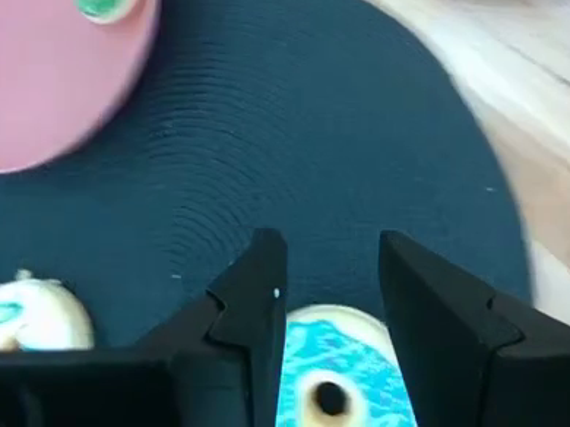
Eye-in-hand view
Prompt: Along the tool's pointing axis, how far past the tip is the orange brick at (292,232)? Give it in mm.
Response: not in this picture

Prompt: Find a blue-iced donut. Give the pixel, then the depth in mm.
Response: (322,383), 213 millimetres

